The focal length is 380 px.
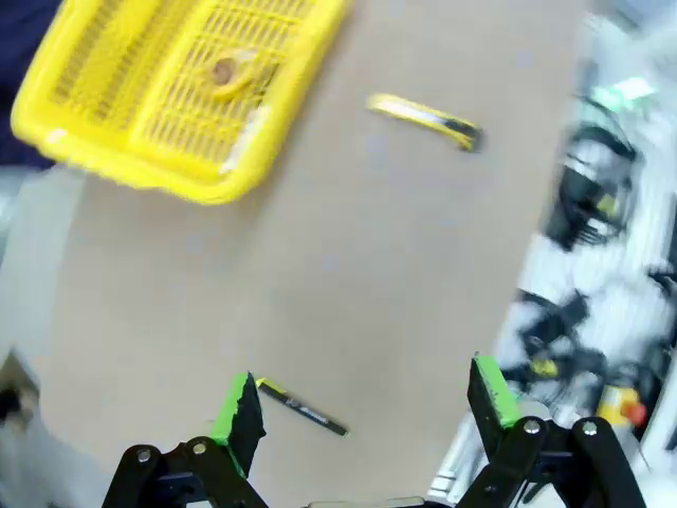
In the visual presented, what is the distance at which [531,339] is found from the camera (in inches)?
23.26

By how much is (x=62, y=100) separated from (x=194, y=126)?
0.173 meters

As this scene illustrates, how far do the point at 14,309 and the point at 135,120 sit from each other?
5.159 ft

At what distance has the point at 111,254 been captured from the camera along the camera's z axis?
0.441 metres

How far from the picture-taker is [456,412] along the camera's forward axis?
45.5 cm

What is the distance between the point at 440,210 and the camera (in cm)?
45.0

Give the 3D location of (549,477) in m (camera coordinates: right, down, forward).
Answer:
(0.060, 0.062, 0.083)

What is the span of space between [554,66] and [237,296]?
545 millimetres

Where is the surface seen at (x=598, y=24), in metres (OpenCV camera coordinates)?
(0.575, -0.510, 0.585)

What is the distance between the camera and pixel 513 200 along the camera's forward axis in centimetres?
45.2

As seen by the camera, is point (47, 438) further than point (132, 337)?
Yes

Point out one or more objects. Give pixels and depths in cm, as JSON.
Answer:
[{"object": "black pen", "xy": [304, 409], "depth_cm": 44.5}]

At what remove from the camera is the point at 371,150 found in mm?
446

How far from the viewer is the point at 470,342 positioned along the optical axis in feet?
1.490

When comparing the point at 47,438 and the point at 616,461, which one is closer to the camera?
the point at 616,461

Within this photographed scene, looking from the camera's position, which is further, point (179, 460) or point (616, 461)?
point (179, 460)

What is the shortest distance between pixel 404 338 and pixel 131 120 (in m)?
0.438

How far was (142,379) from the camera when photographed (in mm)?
444
